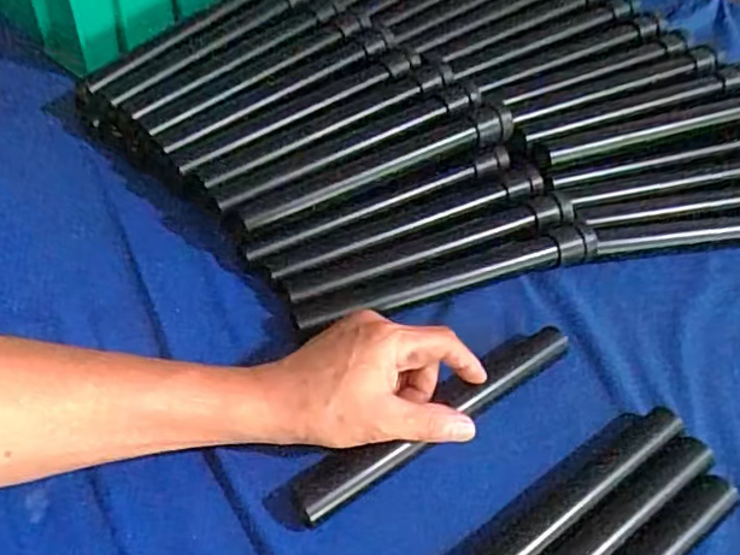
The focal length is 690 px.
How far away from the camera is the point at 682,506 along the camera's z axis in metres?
0.416

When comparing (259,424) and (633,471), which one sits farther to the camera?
(633,471)

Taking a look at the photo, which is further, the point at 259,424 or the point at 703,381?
the point at 703,381

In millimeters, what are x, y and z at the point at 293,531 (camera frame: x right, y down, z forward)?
(-44, 148, 395)

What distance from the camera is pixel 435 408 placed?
41.5 cm

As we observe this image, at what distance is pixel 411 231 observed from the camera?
541 millimetres

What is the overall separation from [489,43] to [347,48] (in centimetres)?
14.9

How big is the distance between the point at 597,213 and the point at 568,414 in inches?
7.46

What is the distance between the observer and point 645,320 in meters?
0.525

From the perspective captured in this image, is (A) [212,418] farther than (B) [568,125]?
No

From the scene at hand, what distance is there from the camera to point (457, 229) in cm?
54.4

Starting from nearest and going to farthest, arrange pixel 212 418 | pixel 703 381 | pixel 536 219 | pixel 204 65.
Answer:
pixel 212 418, pixel 703 381, pixel 536 219, pixel 204 65

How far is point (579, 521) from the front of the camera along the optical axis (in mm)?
403

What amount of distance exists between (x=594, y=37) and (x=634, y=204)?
20.8 centimetres

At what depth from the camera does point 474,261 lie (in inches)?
20.71

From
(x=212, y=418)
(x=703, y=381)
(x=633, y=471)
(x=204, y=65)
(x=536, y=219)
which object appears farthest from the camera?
(x=204, y=65)

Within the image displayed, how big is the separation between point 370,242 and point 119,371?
227 mm

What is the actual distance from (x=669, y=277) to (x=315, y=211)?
0.285 meters

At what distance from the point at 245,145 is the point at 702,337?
0.381 metres

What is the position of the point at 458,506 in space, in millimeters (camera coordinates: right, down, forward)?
(54, 139, 414)

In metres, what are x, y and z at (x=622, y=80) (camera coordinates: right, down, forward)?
(0.237, -0.184, 0.660)

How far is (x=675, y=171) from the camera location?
613mm

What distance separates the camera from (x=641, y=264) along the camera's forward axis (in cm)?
55.8
